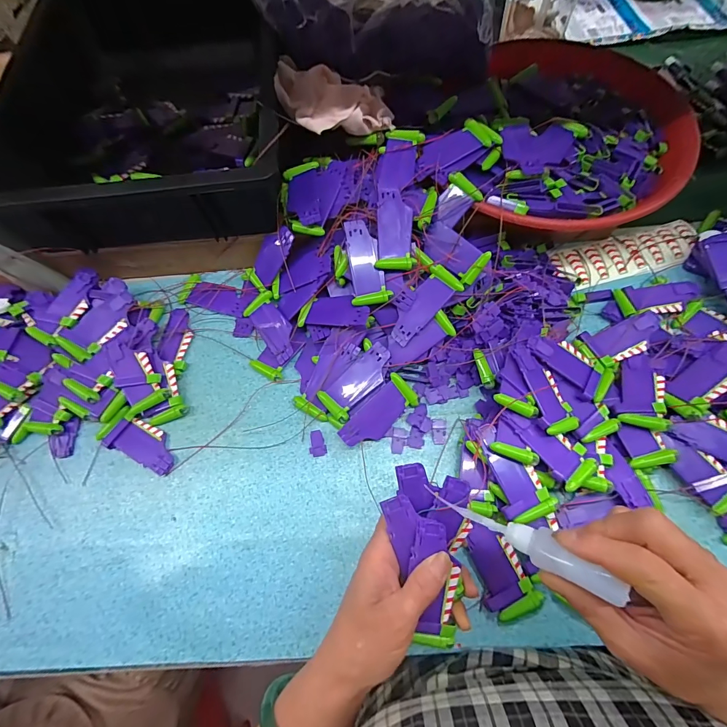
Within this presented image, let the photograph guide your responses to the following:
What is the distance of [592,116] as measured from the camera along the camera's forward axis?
17.21 inches

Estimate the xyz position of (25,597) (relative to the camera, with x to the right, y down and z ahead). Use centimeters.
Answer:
(-32.6, 22.5, 35.3)

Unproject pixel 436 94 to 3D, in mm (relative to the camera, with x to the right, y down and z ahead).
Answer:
(88, -326, 443)

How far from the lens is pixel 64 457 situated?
15.74 inches

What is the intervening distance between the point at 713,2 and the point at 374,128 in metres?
0.778

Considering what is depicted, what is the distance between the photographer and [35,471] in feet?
1.302

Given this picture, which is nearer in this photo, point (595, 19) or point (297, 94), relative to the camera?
point (297, 94)

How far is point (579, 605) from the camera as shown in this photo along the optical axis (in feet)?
0.696

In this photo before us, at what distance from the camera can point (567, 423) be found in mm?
351

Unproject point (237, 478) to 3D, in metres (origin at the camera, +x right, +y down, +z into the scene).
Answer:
(-0.131, 0.120, 0.383)

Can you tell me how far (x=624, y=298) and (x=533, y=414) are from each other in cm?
19.0

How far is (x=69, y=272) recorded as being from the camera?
1.488 feet

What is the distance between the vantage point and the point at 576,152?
421mm

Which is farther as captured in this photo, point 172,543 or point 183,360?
point 183,360

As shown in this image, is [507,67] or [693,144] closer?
[693,144]

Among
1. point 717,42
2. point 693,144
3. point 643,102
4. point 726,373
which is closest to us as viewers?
point 726,373

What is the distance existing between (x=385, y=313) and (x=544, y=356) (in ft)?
0.561

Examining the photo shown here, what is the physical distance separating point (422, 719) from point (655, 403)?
1.108 ft

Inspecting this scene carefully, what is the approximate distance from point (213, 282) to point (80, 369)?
0.175 metres

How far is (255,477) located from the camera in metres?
0.382

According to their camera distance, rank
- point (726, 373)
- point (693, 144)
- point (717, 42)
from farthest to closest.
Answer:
point (717, 42) > point (693, 144) > point (726, 373)

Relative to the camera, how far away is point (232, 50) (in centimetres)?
56.3

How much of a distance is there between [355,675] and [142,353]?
0.366 m
